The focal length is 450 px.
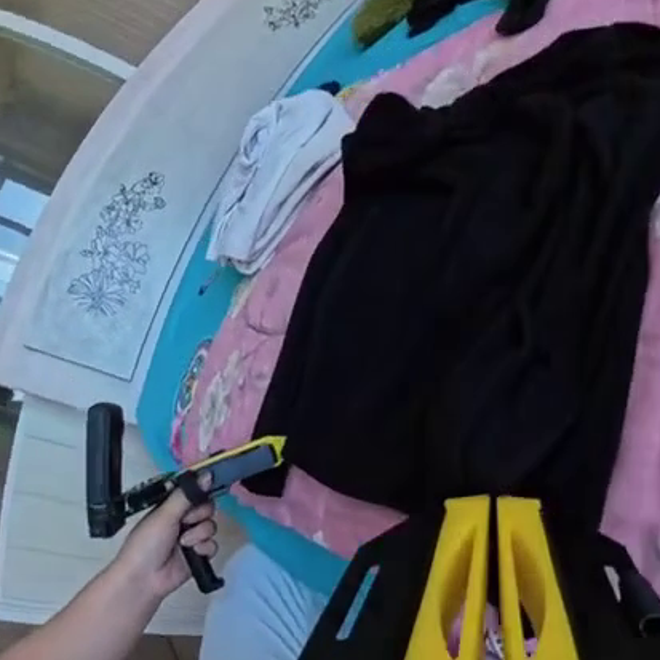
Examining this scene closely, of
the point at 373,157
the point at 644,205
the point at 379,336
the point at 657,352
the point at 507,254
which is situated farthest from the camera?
the point at 373,157

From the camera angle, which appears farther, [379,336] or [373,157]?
[373,157]

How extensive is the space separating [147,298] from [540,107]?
1130 millimetres

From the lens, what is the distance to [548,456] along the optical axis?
0.713 ft

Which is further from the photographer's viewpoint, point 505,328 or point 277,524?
point 277,524

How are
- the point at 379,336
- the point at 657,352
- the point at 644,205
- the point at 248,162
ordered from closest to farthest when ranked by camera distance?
the point at 657,352 → the point at 644,205 → the point at 379,336 → the point at 248,162

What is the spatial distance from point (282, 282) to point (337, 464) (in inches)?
14.44

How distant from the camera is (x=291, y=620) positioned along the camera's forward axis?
0.431m

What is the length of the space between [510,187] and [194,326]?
2.820 feet

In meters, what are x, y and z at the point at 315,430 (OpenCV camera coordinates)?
(-0.015, 0.091, 0.421)

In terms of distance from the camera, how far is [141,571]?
380 mm

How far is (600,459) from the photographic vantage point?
8.03 inches

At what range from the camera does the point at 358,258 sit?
48.4 centimetres

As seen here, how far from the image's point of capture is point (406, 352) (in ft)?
1.215

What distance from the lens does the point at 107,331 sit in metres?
1.227

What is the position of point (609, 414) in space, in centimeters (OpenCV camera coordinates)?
(15.2, 3.9, 21.3)

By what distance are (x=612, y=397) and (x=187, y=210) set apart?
131.4 centimetres

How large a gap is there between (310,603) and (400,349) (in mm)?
311

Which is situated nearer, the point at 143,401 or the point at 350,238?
the point at 350,238

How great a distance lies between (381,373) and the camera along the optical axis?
38.1 centimetres

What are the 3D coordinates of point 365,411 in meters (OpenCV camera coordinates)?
(0.029, 0.067, 0.377)

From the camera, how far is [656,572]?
15.3 centimetres

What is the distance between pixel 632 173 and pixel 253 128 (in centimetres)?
69.7
